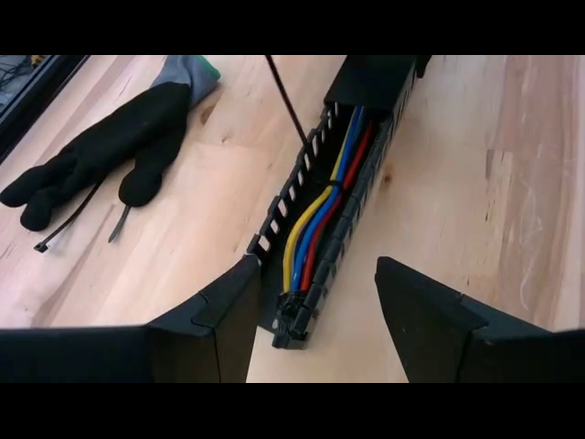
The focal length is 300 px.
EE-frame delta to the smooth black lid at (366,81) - Right 39 mm, up 78 mm and forward 132 mm
